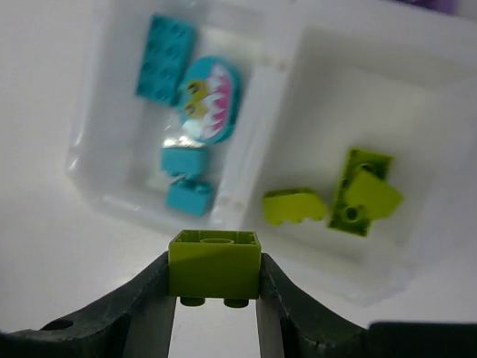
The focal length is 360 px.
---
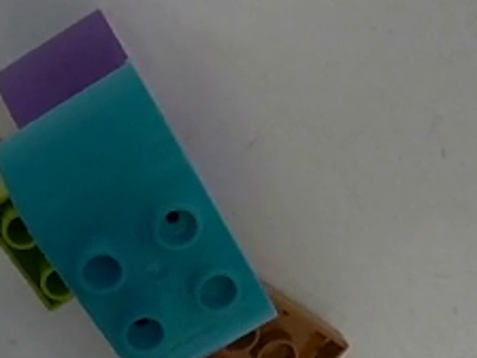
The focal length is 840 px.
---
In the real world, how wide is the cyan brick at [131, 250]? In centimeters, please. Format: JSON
{"estimate_cm": 3.0}
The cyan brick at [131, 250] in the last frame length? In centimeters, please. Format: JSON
{"estimate_cm": 5.6}
